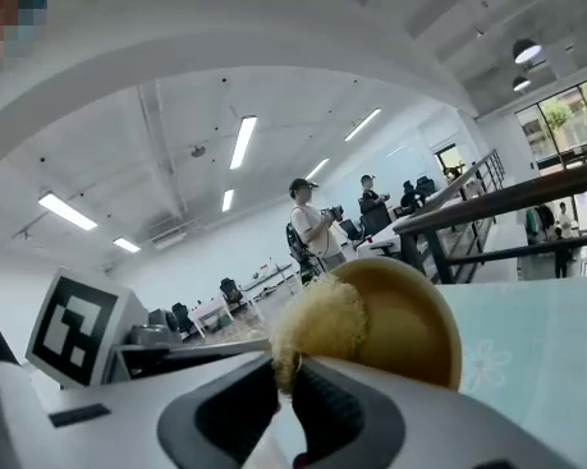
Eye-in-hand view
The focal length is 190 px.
distance from camera to the pale yellow sponge in feet? Use a full sentence. The estimated depth of the pale yellow sponge from the camera is 0.4 feet.
Estimate the distance between the camera and the point at (326, 109). Give it in feet. Use a full sentence. The picture puts the point at (326, 109) at a depth of 14.0 feet.
